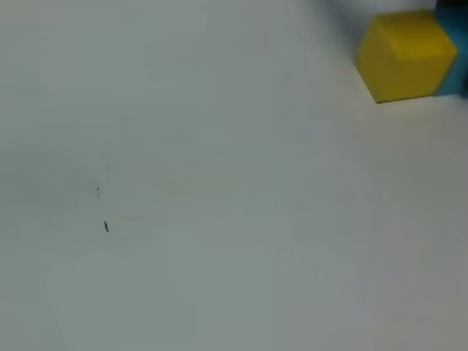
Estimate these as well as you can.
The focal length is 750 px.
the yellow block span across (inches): 2.2
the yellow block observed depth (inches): 17.5
